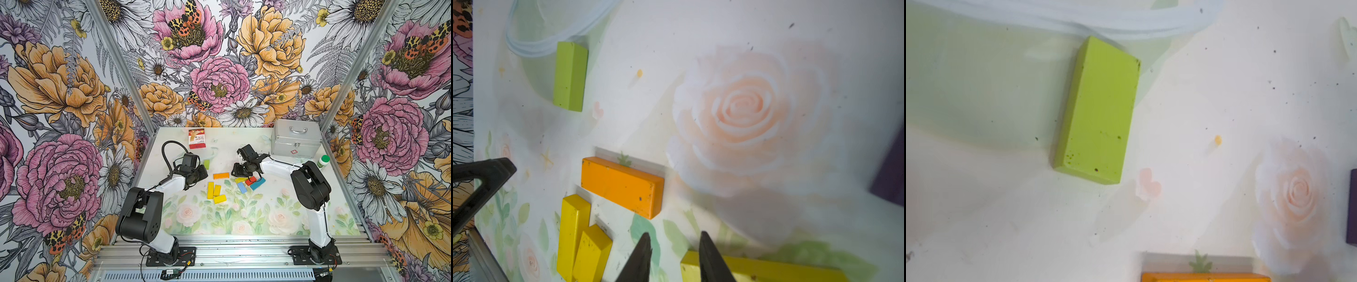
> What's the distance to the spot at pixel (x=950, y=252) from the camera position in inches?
4.5 in
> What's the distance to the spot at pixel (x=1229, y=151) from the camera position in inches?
8.0 in
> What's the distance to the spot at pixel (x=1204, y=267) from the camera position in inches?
7.0 in
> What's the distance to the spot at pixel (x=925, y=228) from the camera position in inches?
4.4 in
